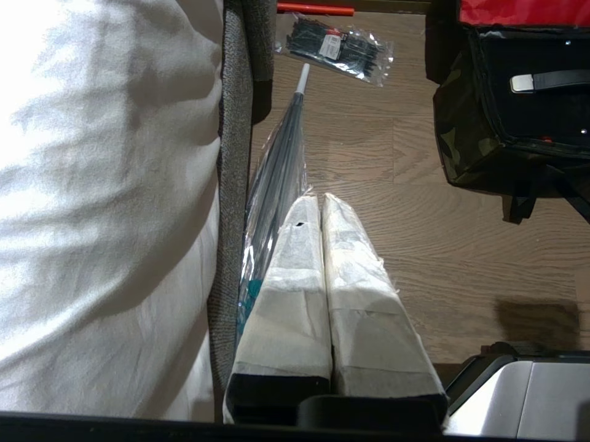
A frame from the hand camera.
Prompt: Which is closest to the camera between the surface at (x=579, y=129) and the surface at (x=26, y=214)?
Response: It looks like the surface at (x=26, y=214) is nearer.

Prompt: Measure how far the surface at (x=579, y=129) and the bag at (x=460, y=135) are from each other.
Response: Roughly 16.6 centimetres.

Prompt: Please report the distance between the lens and the bag at (x=460, y=135).
Response: Roughly 69.2 centimetres.

Prompt: What's the distance from my viewpoint to the surface at (x=82, y=405)?
Response: 16.7 centimetres from the camera.

Prompt: Please tell me the depth of the surface at (x=589, y=281) as seen from the camera.
Response: Roughly 70.7 centimetres from the viewpoint.

Prompt: Find the distance between the surface at (x=85, y=45) and the camera.
Response: Approximately 17.1 centimetres.

Prompt: Which one is farther, camera-wise: the surface at (x=322, y=159) or the surface at (x=157, y=368)?
Response: The surface at (x=322, y=159) is further.

